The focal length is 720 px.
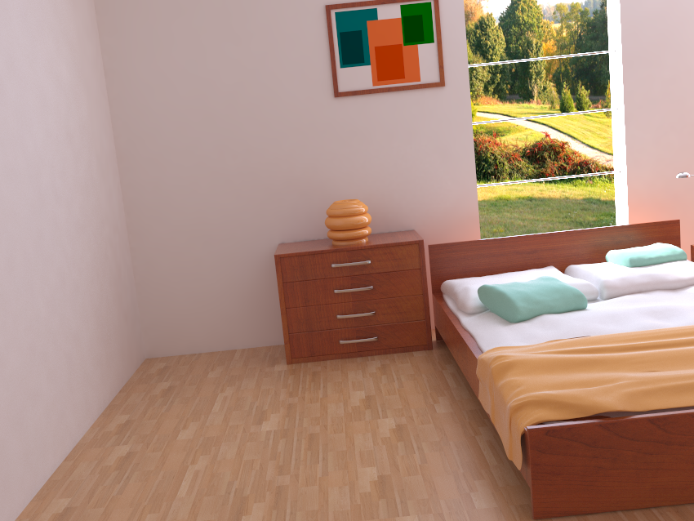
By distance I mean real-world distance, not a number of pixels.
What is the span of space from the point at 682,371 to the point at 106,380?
2.64 m

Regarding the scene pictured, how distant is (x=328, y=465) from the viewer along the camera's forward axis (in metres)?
2.74

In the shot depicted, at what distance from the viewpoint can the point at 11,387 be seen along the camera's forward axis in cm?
262

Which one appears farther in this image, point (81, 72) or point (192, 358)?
point (192, 358)

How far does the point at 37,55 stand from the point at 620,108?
10.5 feet

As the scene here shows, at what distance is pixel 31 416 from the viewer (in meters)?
2.76

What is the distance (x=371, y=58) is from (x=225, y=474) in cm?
249

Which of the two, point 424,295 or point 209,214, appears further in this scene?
point 209,214

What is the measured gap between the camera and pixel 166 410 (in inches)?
138

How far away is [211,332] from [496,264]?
174 cm

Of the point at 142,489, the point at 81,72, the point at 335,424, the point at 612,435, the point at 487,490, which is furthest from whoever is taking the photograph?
the point at 81,72

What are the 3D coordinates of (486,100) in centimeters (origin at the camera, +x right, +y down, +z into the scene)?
(121, -138, 627)

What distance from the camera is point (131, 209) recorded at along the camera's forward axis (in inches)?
168

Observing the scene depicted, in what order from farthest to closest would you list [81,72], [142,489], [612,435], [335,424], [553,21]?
[553,21] → [81,72] → [335,424] → [142,489] → [612,435]

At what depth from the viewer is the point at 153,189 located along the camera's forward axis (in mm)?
4240

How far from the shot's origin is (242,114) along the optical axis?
4.18 m

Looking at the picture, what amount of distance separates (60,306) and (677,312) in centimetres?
269

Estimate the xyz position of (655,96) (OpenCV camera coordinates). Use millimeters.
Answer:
(1800, -956, 4234)

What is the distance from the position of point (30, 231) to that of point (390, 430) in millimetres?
1678

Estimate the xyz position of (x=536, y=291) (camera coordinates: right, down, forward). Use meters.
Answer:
(0.88, 0.14, 3.37)

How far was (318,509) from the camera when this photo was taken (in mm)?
2433

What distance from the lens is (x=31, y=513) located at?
8.52 ft

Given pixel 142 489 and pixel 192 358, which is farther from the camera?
pixel 192 358
